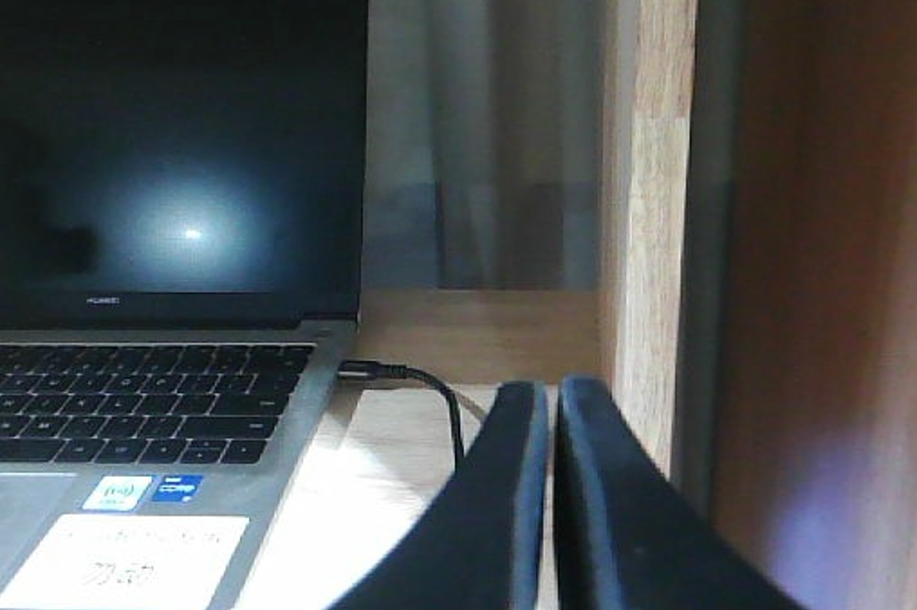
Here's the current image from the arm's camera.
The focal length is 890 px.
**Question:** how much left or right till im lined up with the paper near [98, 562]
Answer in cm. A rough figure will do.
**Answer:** Left: 18 centimeters.

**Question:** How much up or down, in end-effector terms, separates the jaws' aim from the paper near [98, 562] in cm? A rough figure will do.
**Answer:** Down: 18 centimeters.

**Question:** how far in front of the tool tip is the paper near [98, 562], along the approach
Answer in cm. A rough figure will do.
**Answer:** About 18 centimeters.

